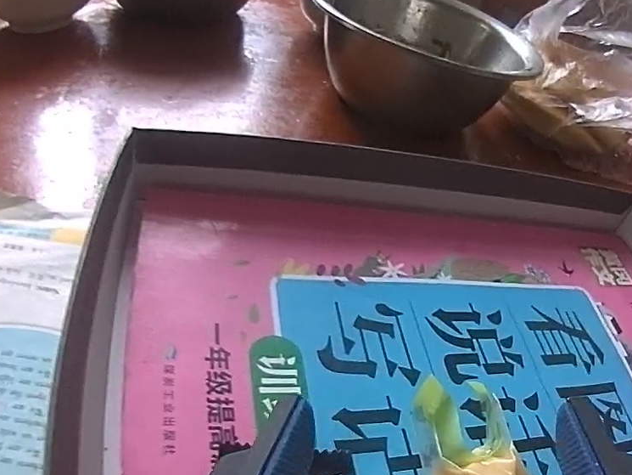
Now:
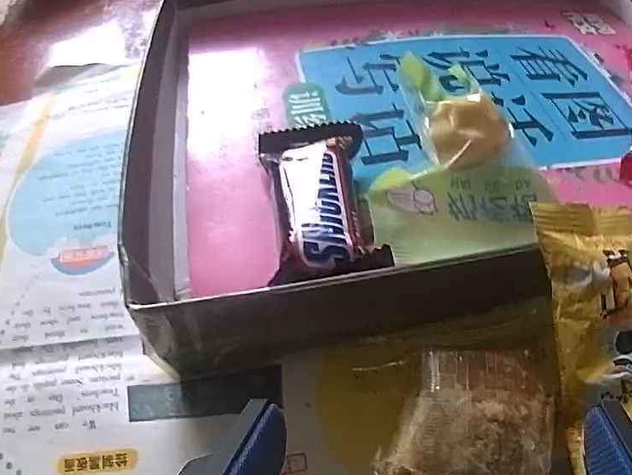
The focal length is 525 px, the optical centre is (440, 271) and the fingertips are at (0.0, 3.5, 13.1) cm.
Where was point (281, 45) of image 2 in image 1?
[255, 256]
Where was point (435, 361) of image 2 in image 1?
out of view
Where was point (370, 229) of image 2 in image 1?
out of view
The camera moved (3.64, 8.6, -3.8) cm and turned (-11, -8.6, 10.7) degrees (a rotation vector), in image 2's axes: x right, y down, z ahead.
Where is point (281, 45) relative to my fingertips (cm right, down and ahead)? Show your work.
In image 1: (255, 256)
Lens distortion: too large to triangulate
Depth ≈ 25.2 cm
Right of the camera ≈ -8.5 cm
Down from the camera ≈ -12.0 cm
Offset = (right, down, depth) − fingertips = (-8.5, -12.0, 25.2) − (0.0, 3.5, 13.1) = (-8.5, -15.5, 12.1) cm
If I closed now, would that point be between the fingertips? no
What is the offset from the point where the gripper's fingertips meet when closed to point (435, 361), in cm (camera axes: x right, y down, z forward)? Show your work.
In image 1: out of view, so can't triangulate
Depth ≈ 13.7 cm
Right of the camera = (x − centre x) × depth ÷ focal length = (435 − 440) × 13.7 ÷ 525 = -0.1 cm
Down from the camera = (y − centre y) × depth ÷ focal length = (361 − 271) × 13.7 ÷ 525 = 2.3 cm
Offset = (right, down, depth) − fingertips = (-0.1, 2.3, 13.7) − (0.0, 3.5, 13.1) = (-0.1, -1.2, 0.6) cm
If I closed now, would that point be between the fingertips? maybe
